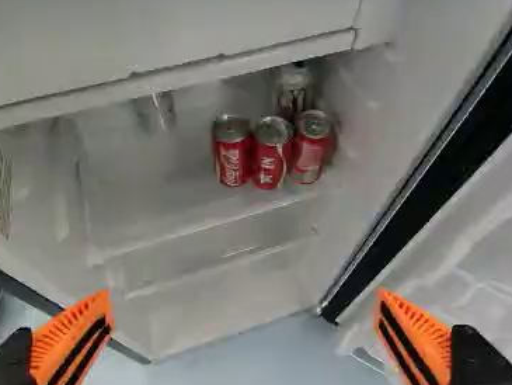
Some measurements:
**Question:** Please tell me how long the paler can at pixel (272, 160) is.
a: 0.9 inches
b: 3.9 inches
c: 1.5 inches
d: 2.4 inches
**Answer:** b: 3.9 inches

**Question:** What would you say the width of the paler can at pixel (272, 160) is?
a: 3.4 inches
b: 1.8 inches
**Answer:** b: 1.8 inches

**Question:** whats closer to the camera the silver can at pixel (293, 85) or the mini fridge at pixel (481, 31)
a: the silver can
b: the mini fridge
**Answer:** b: the mini fridge

